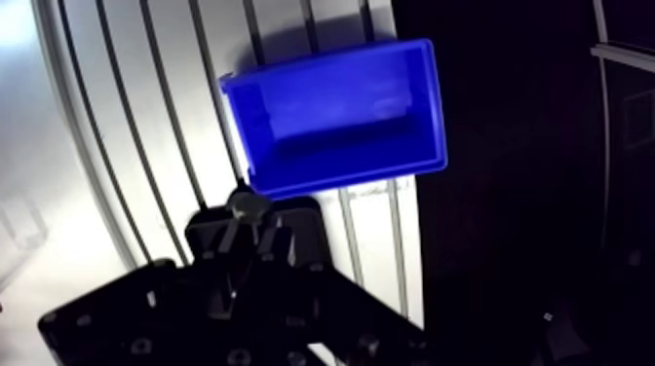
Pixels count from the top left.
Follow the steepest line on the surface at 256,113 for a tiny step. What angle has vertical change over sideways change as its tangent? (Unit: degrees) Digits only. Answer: 61
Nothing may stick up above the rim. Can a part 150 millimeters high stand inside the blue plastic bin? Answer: Nope.
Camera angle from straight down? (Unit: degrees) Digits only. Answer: 23
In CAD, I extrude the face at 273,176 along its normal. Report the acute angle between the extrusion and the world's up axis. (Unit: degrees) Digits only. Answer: 80
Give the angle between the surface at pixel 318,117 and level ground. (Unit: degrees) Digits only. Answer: 1
